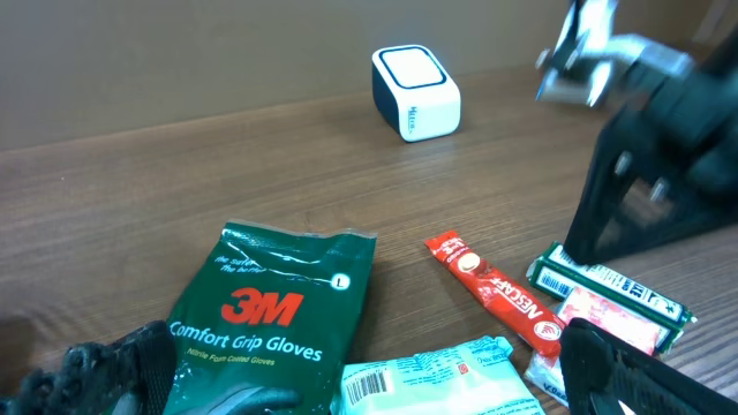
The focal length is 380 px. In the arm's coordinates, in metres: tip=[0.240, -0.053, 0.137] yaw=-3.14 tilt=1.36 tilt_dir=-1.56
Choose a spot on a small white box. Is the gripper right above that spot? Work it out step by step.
Small white box: at (413, 87)
Going straight down, the gripper lands: below the picture
Error right in the picture ~ 0.049 m
Error up in the picture ~ 0.407 m
Picture right, in the arm's axes = (cos(yaw), sin(yaw)) = (cos(-3.14), sin(-3.14)) = (-1.000, -0.002)
Picture up, in the arm's axes = (-sin(yaw), cos(yaw)) = (0.002, -1.000)
Move = error right * picture right + error up * picture up = 0.049 * (-1.000, -0.002) + 0.407 * (0.002, -1.000) = (-0.048, -0.407) m
New position = tip + move = (0.240, -0.053) + (-0.048, -0.407) = (0.192, -0.460) m
Distance to move = sqrt((-0.048)**2 + (-0.407)**2) = 0.410 m
Lined up (within 0.02 m)? 0.410 >= 0.02, so no
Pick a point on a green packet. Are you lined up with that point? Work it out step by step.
Green packet: at (265, 316)
Going straight down, the gripper lands: below the picture
Error right in the picture ~ -0.075 m
Error up in the picture ~ 0.101 m
Picture right, in the arm's axes = (cos(yaw), sin(yaw)) = (cos(-3.14), sin(-3.14)) = (-1.000, -0.002)
Picture up, in the arm's axes = (-sin(yaw), cos(yaw)) = (0.002, -1.000)
Move = error right * picture right + error up * picture up = -0.075 * (-1.000, -0.002) + 0.101 * (0.002, -1.000) = (0.075, -0.101) m
New position = tip + move = (0.240, -0.053) + (0.075, -0.101) = (0.315, -0.154) m
Distance to move = sqrt(0.075**2 + (-0.101)**2) = 0.126 m
Lined up (within 0.02 m)? 0.126 >= 0.02, so no
